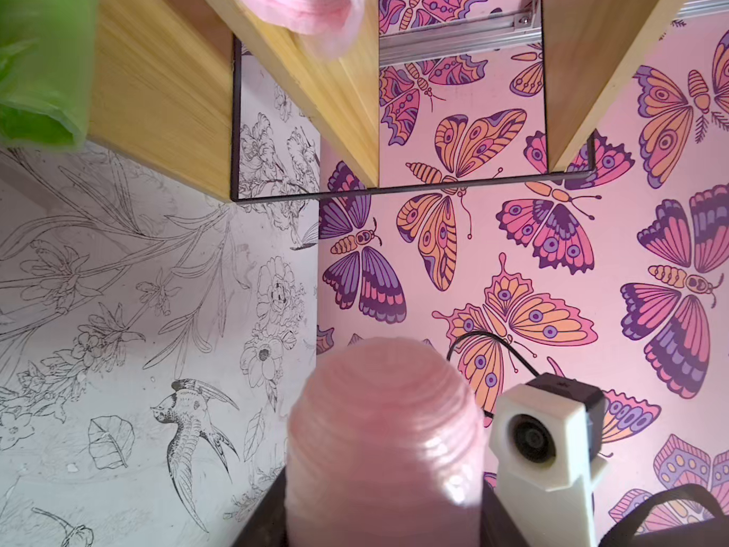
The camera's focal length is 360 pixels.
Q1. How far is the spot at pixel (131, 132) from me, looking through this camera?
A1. about 0.289 m

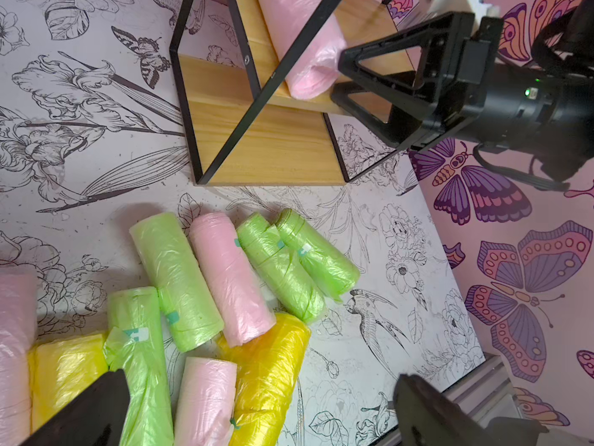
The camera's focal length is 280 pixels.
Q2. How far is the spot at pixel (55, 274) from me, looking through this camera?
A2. about 0.248 m

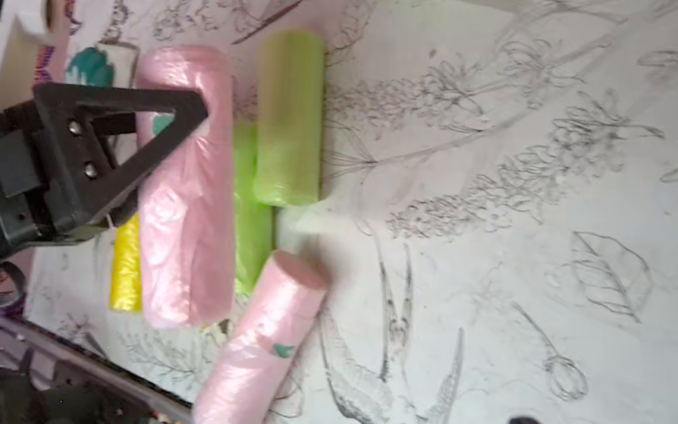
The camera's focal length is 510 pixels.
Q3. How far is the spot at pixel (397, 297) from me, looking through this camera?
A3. about 0.373 m

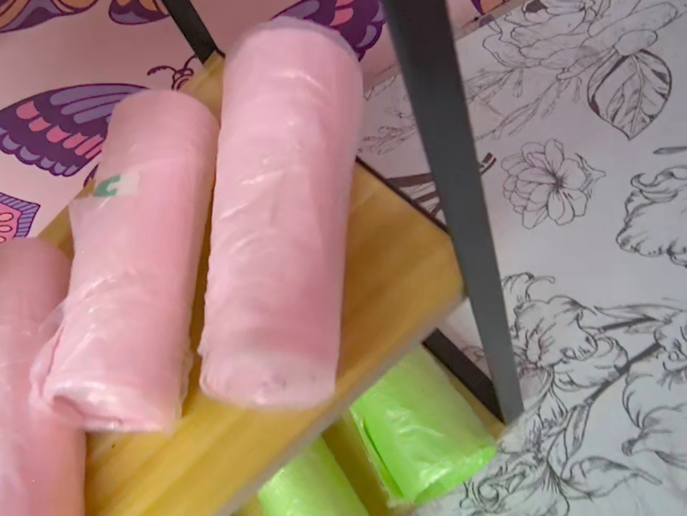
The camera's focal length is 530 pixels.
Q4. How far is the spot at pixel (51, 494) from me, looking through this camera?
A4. about 0.168 m

